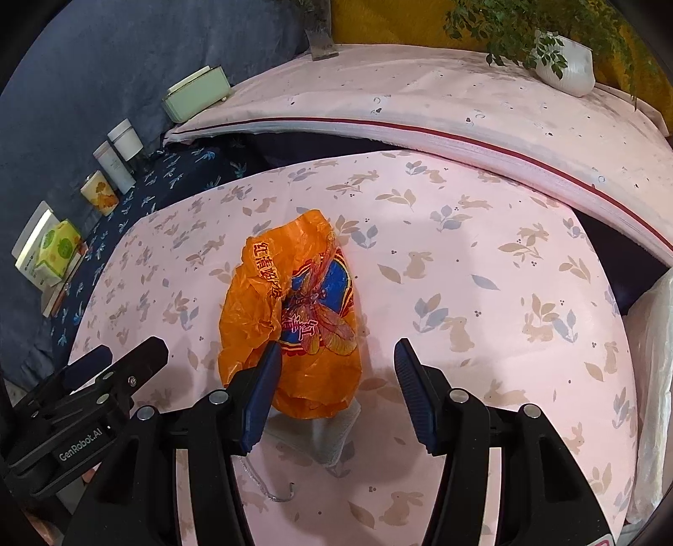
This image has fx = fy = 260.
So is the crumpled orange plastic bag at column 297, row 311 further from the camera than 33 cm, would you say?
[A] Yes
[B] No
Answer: [B] No
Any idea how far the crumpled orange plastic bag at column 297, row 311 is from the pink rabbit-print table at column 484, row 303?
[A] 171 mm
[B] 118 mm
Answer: [B] 118 mm
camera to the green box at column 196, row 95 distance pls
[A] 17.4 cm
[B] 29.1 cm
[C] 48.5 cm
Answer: [C] 48.5 cm
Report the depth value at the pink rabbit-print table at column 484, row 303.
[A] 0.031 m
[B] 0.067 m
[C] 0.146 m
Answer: [C] 0.146 m
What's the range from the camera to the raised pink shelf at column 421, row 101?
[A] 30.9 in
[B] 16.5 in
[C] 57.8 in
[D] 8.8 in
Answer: [D] 8.8 in
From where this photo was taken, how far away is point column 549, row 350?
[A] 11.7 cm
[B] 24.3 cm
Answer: [A] 11.7 cm
